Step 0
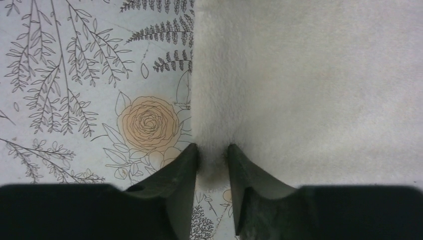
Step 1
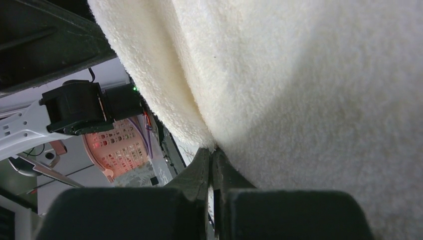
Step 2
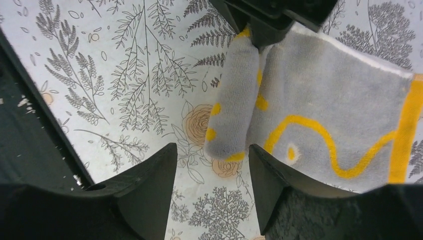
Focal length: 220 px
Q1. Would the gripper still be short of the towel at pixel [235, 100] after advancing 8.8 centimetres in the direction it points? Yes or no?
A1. No

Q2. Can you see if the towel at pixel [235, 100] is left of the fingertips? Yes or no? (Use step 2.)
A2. No

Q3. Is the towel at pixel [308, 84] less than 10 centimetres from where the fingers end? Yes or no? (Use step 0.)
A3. Yes

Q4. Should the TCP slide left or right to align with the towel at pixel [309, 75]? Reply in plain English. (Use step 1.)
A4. To center on the towel at pixel [309, 75], the arm must translate right.

